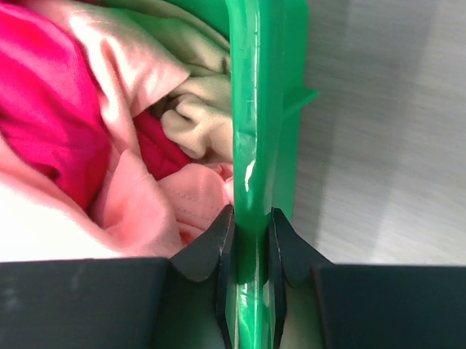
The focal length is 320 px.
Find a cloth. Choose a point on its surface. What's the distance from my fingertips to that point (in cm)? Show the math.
Where the fingertips would meet: at (253, 216), depth ≈ 14.9 cm
Cloth: at (163, 156), depth ≈ 16.1 cm
Forward = object depth − fingertip depth = 16.1 − 14.9 = 1.2 cm
Right of the fingertips ≈ -4.6 cm
Down from the fingertips ≈ -2.8 cm
Total distance = √(forward² + right² + down²) = √(1.2² + (-4.6)² + (-2.8)²) = 5.5 cm
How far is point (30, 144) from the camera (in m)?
0.149
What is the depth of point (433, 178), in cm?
14.2
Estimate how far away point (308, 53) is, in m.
0.144
